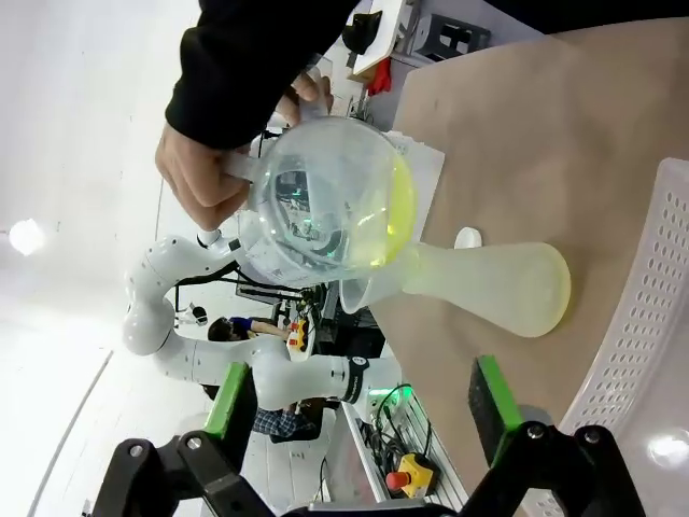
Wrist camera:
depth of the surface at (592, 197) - 34cm
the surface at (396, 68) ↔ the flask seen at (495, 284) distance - 406cm
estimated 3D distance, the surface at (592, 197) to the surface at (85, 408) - 359cm
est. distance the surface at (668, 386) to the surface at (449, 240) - 43cm
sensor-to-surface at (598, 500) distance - 6cm
